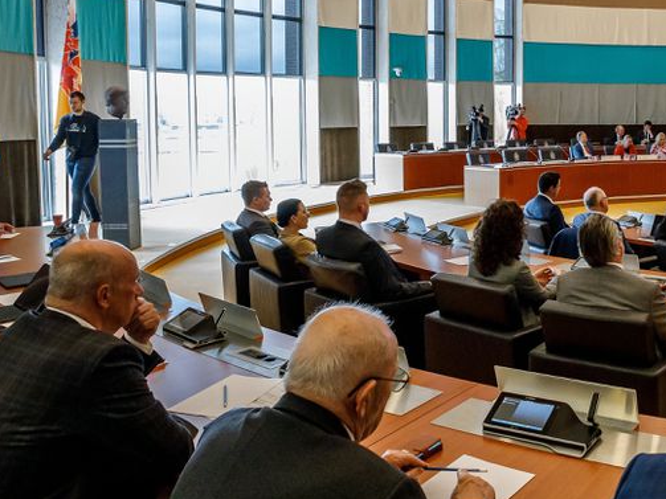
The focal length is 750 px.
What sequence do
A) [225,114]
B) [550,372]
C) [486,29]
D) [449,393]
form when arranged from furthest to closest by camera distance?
[486,29], [225,114], [550,372], [449,393]

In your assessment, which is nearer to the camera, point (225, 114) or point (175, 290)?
point (175, 290)

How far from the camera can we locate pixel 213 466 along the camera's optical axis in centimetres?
137

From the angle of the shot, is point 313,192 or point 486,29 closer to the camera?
point 313,192

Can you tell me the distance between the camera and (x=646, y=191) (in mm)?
11776

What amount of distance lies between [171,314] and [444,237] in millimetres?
2717

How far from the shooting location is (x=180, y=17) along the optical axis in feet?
34.5

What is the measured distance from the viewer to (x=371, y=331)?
1.48 meters

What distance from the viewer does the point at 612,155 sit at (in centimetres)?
1344

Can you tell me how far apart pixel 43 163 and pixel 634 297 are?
7118 mm

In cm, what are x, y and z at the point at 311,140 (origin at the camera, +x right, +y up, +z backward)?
(-28, 180, -1242)

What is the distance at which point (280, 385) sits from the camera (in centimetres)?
252

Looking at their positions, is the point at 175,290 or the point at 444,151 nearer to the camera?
the point at 175,290

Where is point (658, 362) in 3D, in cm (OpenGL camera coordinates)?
(139, -49, -307)

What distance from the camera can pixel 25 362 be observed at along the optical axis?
6.28ft

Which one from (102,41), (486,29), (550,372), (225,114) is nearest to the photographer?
(550,372)

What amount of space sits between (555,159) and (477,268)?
8.92 m

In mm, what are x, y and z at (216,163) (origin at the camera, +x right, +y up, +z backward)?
(-1639, 1322, -11617)

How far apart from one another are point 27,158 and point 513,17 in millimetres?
10329

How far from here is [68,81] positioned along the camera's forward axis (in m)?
7.75

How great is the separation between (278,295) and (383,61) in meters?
9.22

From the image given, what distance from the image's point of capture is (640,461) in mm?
1200

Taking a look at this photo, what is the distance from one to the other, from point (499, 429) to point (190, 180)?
381 inches
